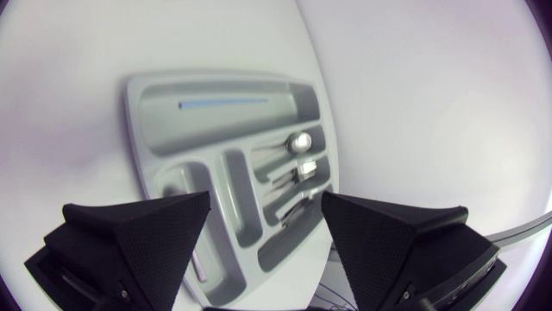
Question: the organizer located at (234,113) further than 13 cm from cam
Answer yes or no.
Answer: yes

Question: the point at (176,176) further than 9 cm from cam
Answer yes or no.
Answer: yes

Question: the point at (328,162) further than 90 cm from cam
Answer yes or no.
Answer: no

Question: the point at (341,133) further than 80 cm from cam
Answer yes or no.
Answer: no

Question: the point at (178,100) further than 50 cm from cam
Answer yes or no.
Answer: no

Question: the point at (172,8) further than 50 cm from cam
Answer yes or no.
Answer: no

